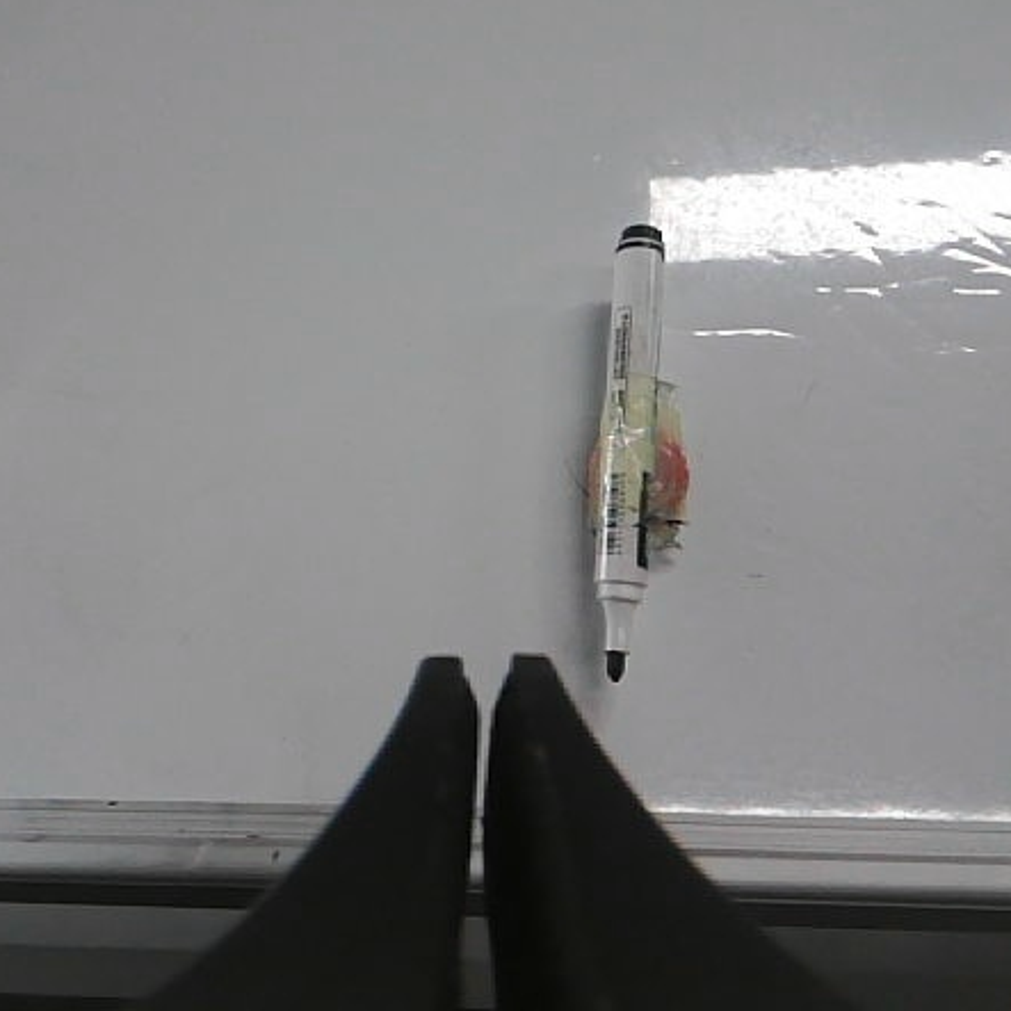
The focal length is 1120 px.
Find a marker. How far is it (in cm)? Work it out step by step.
Pixel: (628, 416)
Edge pixels: (614, 681), (637, 227)
Size in the image = √((637 − 614)² + (681 − 227)²) = 455 px
Actual size ≈ 14.0 cm
Depth = focal length × actual size ÷ size in the image = 1120 × 14.0 ÷ 455 = 34.5 cm
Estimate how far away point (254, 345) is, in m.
0.369
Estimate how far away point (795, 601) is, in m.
0.331
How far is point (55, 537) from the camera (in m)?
0.345
